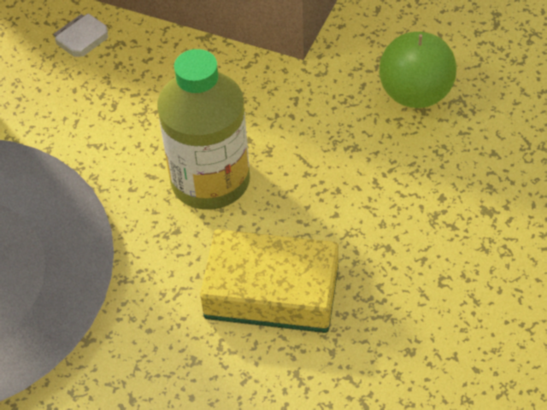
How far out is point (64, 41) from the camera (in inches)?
40.16

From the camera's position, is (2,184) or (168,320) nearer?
(168,320)

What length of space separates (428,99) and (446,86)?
0.017 metres

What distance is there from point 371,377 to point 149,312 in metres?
0.166

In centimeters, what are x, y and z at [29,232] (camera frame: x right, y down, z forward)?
(-18.4, 2.1, 90.9)

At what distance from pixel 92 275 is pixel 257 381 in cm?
14.6

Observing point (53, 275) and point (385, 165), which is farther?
point (385, 165)

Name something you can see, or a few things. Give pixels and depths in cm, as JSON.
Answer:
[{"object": "bottle", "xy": [204, 133], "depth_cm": 84.9}, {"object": "sponge", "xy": [270, 281], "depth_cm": 84.1}]

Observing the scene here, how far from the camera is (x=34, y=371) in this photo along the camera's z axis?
0.826m

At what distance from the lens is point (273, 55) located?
1015 mm

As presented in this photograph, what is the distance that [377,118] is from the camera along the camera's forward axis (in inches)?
38.15

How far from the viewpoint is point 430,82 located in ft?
3.063

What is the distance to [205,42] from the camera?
1.027 metres

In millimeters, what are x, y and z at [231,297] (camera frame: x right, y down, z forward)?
(-29, 64, 835)

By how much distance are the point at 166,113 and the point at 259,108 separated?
0.140 metres

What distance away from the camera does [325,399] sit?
82.0cm

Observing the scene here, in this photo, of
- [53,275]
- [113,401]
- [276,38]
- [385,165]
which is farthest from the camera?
[276,38]

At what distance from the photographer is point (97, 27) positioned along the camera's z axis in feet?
3.374
